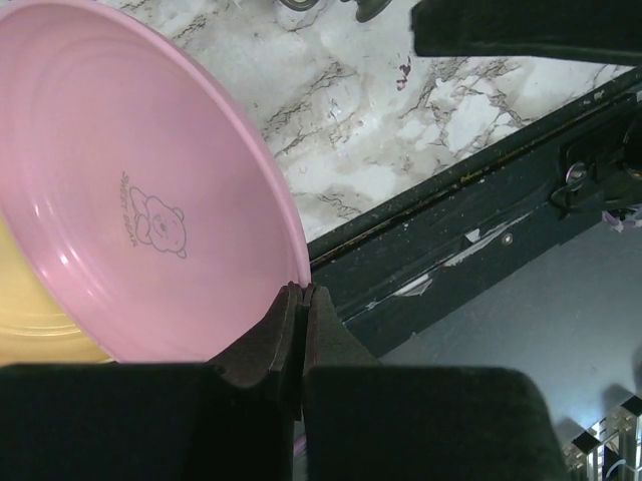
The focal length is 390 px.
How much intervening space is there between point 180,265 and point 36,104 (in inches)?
4.04

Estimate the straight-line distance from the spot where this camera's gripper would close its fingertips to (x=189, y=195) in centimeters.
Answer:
7.3

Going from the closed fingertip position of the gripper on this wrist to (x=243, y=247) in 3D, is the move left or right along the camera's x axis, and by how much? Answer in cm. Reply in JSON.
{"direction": "left", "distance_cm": 2.9}

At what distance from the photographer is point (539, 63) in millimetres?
348

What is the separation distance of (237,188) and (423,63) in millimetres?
219

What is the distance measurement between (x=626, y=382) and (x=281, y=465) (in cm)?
75.3

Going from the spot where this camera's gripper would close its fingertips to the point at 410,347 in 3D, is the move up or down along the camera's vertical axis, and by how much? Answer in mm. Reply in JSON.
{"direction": "down", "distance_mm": 87}

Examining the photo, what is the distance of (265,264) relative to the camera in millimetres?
168

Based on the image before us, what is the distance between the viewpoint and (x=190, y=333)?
8.03 inches

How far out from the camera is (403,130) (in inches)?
12.59

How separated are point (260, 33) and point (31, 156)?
0.154 m

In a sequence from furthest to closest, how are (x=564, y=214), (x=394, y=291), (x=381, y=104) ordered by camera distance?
1. (x=564, y=214)
2. (x=394, y=291)
3. (x=381, y=104)

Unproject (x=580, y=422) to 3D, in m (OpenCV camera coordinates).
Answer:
(0.401, 0.278, 0.609)

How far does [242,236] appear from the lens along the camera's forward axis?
0.172 metres

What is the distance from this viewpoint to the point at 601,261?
0.481 meters

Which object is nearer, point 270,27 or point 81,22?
point 81,22

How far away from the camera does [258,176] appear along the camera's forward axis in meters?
0.151

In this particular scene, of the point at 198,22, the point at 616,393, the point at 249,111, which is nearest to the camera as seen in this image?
the point at 198,22

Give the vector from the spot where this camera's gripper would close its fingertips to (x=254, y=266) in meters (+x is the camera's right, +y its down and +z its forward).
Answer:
(-0.024, -0.010, 0.023)

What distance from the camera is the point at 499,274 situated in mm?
420

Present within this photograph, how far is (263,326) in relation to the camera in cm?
10.0

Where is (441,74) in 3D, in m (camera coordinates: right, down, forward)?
(0.095, -0.138, 0.315)

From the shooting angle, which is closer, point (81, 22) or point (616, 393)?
point (81, 22)

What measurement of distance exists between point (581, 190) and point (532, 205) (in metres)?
0.062

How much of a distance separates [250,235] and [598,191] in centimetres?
42.4

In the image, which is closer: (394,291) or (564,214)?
(394,291)

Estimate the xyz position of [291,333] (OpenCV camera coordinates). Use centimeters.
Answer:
(-0.8, 2.1, 9.6)
